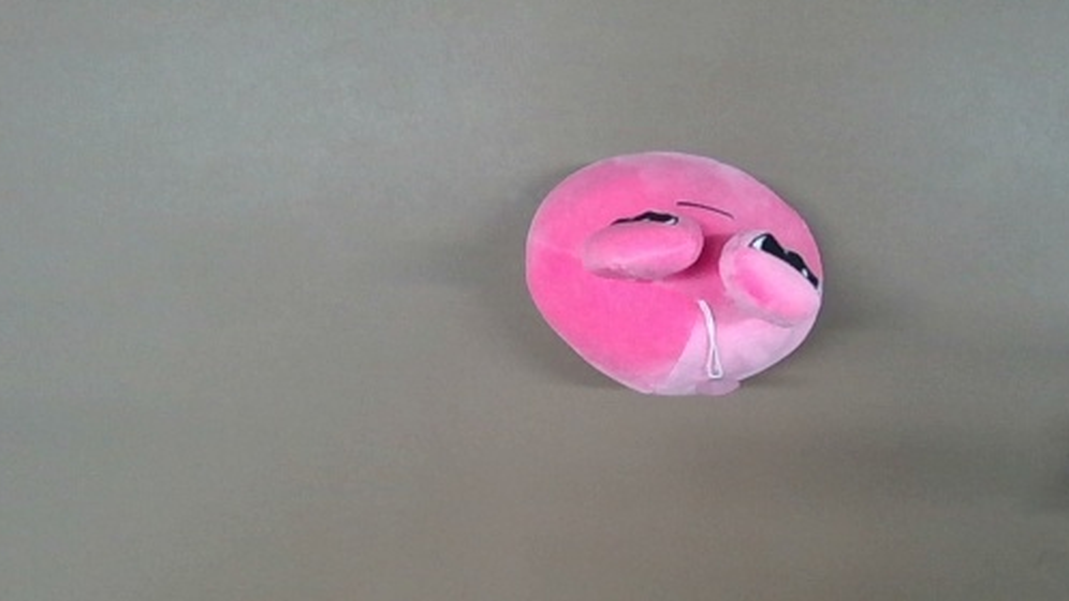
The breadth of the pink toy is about 7 inches.
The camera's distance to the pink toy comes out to 17 inches.
